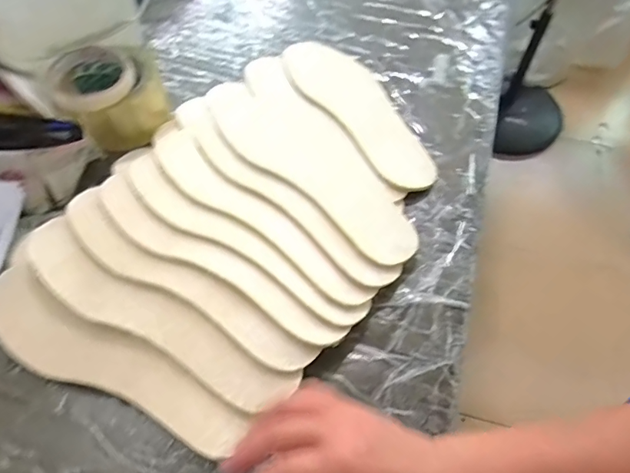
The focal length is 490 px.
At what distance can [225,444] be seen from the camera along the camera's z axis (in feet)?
1.20

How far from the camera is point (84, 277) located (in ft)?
1.38

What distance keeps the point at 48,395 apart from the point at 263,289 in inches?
7.65

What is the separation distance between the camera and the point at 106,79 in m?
0.56

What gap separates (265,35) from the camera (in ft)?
2.18

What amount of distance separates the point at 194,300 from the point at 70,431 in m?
0.14

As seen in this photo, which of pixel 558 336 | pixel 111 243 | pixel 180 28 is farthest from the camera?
pixel 558 336

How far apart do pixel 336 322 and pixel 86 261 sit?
0.742 feet

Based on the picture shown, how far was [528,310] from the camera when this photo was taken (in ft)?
5.14

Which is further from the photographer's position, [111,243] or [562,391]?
[562,391]

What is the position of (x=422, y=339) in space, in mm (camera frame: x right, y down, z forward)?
(93, 90, 423)

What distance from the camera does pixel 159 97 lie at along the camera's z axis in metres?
0.55

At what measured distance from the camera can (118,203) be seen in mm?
458

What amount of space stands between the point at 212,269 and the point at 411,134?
0.28m

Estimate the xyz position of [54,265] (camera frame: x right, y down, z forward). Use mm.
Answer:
(-228, 25, 425)

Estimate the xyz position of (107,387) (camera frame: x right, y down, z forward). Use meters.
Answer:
(-0.168, 0.122, 0.393)

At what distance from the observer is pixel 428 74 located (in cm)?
61.5

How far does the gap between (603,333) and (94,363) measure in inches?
59.70

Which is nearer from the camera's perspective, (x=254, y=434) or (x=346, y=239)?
(x=254, y=434)

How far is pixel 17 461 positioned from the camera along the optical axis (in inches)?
14.61

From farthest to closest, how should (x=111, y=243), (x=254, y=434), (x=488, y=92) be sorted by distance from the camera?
(x=488, y=92), (x=111, y=243), (x=254, y=434)

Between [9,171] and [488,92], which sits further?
[488,92]

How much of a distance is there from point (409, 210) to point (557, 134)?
1.53m
